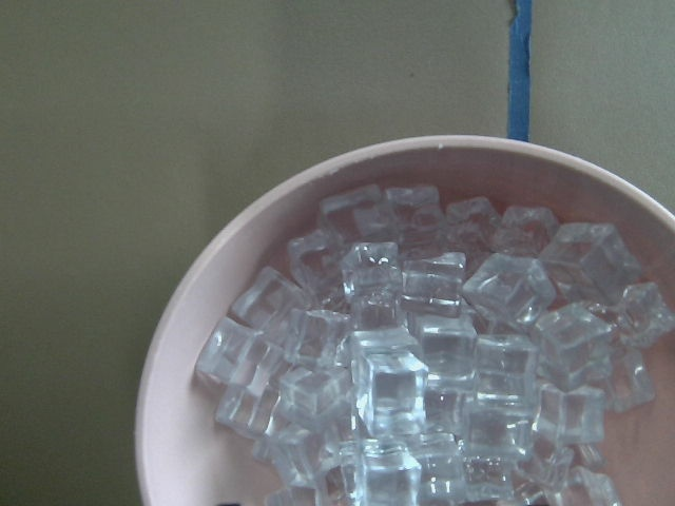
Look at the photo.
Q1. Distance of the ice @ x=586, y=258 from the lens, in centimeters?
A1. roughly 17.3 cm

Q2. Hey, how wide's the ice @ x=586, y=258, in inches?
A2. roughly 1.1 in

